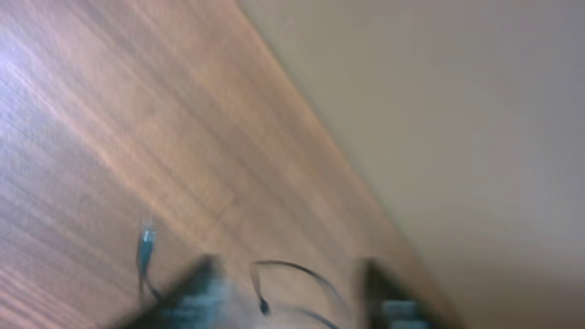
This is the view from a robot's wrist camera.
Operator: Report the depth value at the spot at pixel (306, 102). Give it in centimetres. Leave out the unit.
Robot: 63.7
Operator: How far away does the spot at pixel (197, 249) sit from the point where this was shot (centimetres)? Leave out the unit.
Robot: 38.9
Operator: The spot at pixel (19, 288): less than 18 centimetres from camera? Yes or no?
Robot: no
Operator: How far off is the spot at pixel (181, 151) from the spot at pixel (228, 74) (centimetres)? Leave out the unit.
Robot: 17.0
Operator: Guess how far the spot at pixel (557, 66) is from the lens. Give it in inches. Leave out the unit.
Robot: 16.5
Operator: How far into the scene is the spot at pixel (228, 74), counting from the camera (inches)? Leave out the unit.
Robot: 19.7
